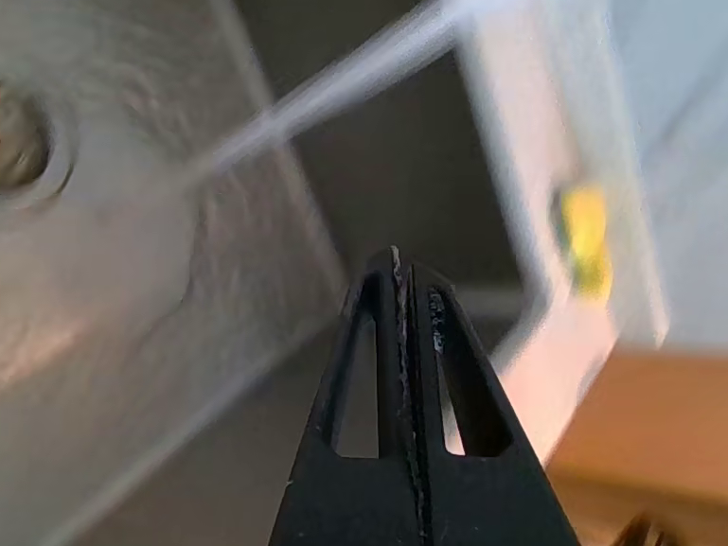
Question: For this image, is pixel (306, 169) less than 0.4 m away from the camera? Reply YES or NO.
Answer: NO

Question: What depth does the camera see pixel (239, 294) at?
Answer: The depth is 0.549 m.

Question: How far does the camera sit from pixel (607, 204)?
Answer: Its depth is about 0.575 m.

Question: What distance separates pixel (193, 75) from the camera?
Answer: I'd say 0.531 m.

